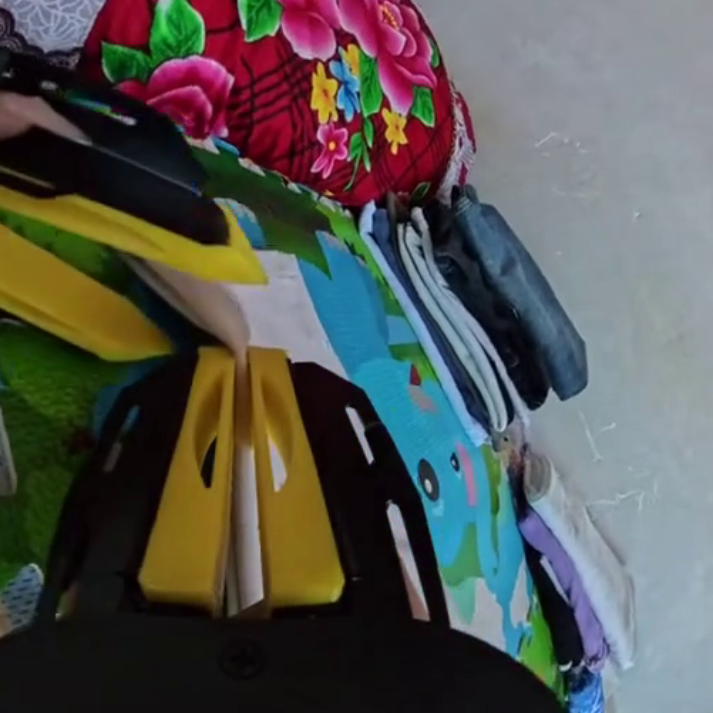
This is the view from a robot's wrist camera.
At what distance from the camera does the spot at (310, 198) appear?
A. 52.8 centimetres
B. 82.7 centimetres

A.

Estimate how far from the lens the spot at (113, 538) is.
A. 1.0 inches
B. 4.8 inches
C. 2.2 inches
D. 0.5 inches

C.

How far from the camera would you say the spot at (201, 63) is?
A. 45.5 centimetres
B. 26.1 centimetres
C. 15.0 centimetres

B.

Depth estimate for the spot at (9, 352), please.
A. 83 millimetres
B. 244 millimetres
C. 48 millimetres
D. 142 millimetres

D.

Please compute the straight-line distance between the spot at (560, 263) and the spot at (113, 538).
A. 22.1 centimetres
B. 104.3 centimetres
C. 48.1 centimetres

B.

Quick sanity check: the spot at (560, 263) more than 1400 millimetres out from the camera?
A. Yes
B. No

B.

